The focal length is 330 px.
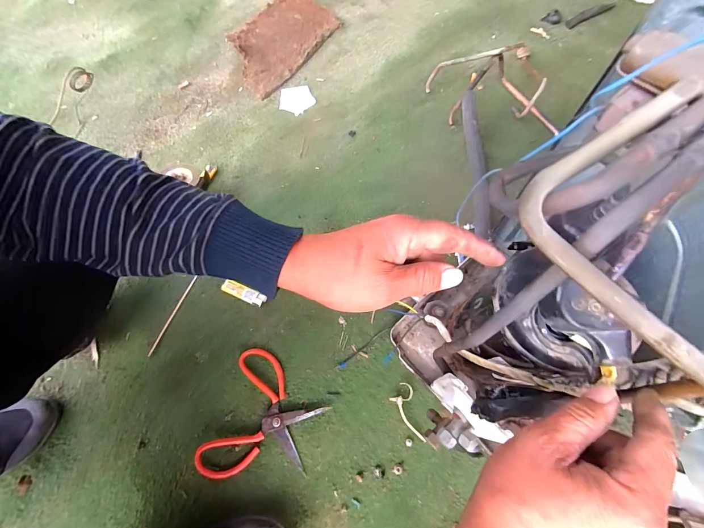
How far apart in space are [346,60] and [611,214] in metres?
0.87

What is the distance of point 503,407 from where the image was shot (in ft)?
0.99

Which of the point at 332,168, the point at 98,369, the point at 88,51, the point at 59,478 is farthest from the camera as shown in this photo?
the point at 88,51

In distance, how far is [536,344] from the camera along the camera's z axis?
0.924 ft

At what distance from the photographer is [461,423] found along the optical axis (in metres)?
0.37

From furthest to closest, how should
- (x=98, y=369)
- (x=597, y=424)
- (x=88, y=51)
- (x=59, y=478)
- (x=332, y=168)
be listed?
(x=88, y=51), (x=332, y=168), (x=98, y=369), (x=59, y=478), (x=597, y=424)

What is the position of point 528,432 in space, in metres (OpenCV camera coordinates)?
(0.119, 0.114, 0.223)

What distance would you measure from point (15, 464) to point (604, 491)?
0.74 metres

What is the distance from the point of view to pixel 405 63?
85.5 centimetres

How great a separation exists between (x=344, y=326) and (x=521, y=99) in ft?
2.18

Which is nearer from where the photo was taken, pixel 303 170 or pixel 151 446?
pixel 151 446

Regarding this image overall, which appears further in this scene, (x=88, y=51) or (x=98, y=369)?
(x=88, y=51)

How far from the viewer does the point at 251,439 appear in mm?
492

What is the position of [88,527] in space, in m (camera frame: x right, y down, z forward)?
(-0.377, 0.377, 0.471)

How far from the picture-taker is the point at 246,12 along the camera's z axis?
0.93 metres

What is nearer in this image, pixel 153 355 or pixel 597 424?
pixel 597 424

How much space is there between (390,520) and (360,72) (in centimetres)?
93.1

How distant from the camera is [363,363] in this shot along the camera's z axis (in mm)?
553

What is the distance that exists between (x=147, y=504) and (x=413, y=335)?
456 mm

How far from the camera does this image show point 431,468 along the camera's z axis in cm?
49.2

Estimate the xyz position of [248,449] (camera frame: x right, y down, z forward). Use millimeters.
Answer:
(-153, 276, 491)

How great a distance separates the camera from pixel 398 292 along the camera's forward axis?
0.796ft

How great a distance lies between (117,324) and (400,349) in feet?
1.65
